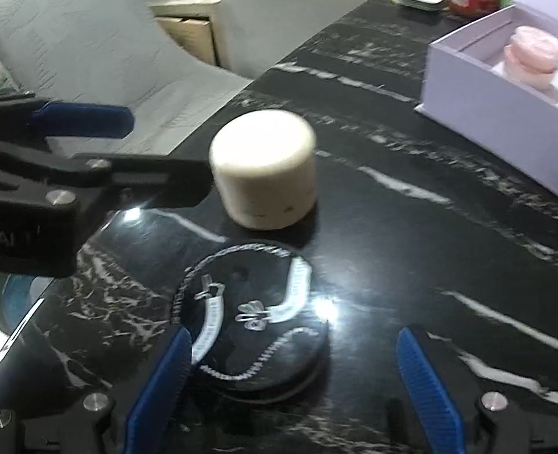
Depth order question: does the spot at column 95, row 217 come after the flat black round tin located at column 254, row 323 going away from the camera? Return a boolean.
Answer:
False
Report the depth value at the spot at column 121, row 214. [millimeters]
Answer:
The spot at column 121, row 214 sits about 224 mm away.
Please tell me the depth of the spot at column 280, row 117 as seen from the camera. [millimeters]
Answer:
About 183 mm.
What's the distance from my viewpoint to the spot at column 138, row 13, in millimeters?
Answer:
Its depth is about 697 mm.
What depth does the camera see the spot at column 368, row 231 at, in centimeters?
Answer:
Close to 19.3 cm.
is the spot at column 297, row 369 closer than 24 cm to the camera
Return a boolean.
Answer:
True
